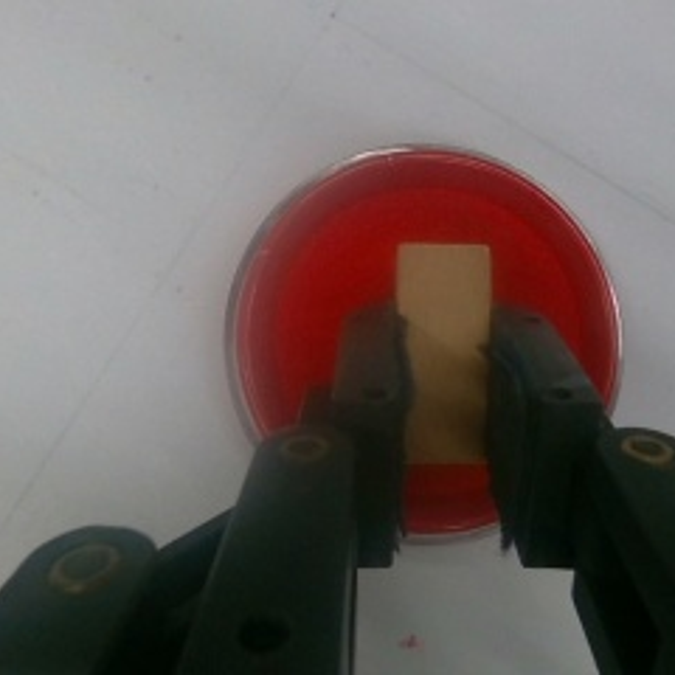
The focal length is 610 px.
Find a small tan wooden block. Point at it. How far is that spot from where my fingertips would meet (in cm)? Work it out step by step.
Where the fingertips would meet: at (438, 372), depth ≈ 11.2 cm
Small tan wooden block: at (442, 274), depth ≈ 9.5 cm
Ahead = object depth - fingertip depth = 9.5 - 11.2 = -1.7 cm
Right of the fingertips ≈ -0.1 cm
Down from the fingertips ≈ -1.6 cm
Total distance = √(ahead² + right² + down²) = √((-1.7)² + (-0.1)² + (-1.6)²) = 2.3 cm
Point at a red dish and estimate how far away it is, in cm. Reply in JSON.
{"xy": [428, 195], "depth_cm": 12.7}
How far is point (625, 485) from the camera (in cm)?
6.6
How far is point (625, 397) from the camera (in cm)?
14.1
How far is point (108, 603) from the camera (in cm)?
5.5
